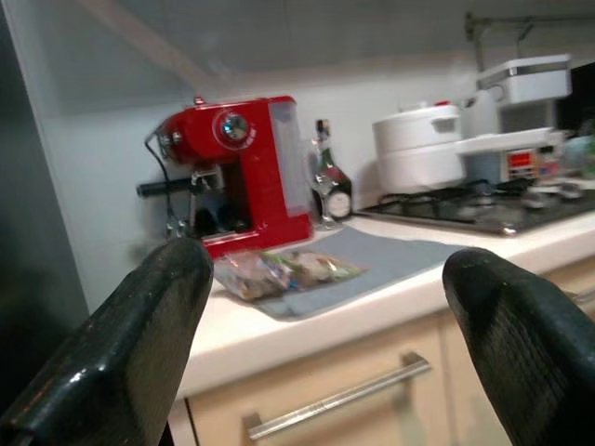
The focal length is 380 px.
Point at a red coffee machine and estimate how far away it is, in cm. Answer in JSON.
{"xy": [240, 146], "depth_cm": 65.4}
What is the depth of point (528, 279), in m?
0.07
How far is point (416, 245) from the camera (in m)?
0.49
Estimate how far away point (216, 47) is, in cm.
82.5
